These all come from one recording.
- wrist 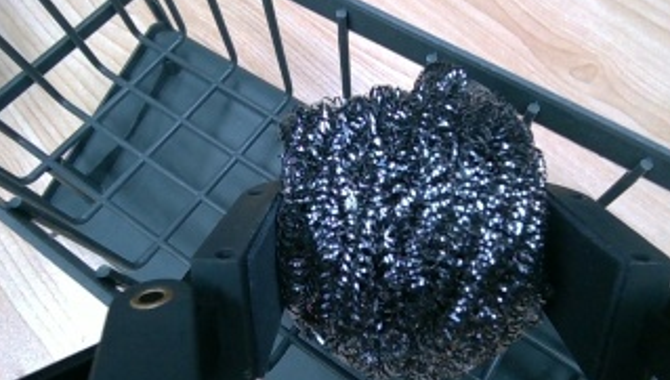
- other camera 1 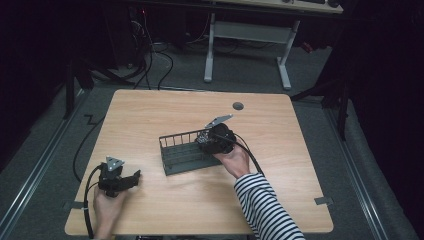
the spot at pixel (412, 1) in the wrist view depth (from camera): 10 inches
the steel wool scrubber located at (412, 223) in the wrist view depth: 3 inches
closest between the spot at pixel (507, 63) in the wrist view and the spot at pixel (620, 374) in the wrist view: The spot at pixel (620, 374) in the wrist view
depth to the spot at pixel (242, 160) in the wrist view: 7 inches
